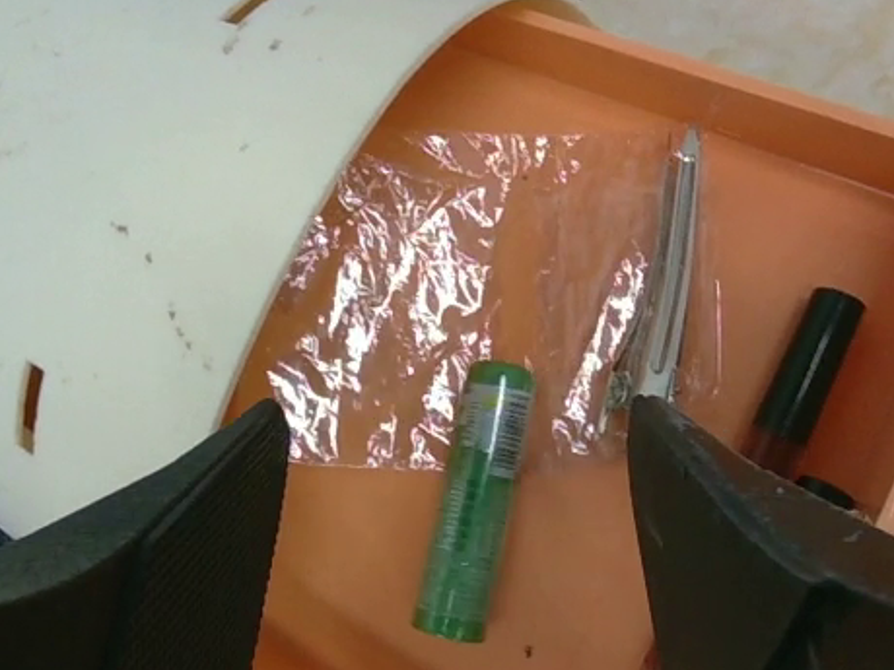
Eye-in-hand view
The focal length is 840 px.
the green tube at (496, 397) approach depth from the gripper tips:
0.036 m
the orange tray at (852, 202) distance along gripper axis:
0.077 m
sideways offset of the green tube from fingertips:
right 0.010 m
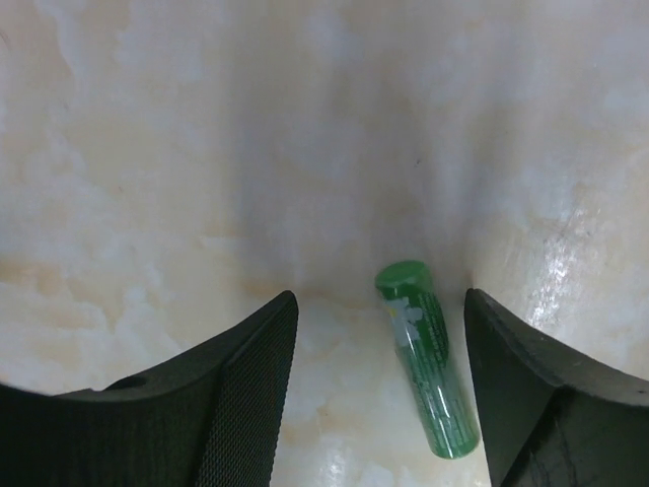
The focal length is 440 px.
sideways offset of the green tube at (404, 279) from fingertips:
right 0.008 m
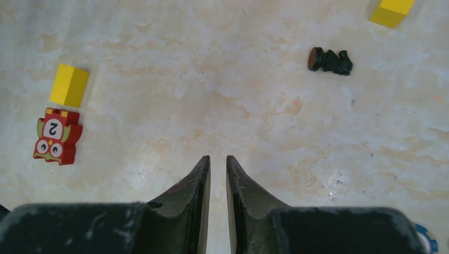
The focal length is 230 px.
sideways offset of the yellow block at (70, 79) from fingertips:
left 0.189 m
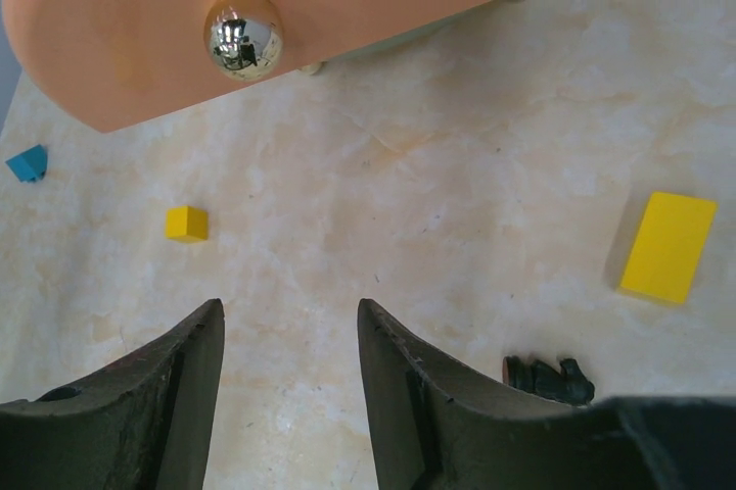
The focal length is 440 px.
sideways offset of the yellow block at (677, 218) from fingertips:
right 0.180 m
